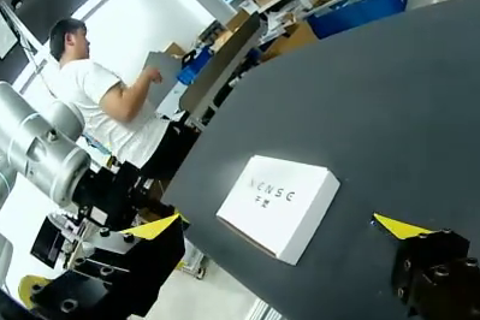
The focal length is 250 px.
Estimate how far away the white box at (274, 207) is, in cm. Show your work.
Real size ≈ 13.9 cm
Endpoints: (253, 243), (301, 164)
Size in pixels = √((301 − 253)² + (243 − 164)²) = 92 px
Distance from the camera = focal length × real size / size in pixels = 250 × 13.9 / 92 = 37.8 cm
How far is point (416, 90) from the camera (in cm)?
37.0
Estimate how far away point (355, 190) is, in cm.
33.6
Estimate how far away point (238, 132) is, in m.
0.728
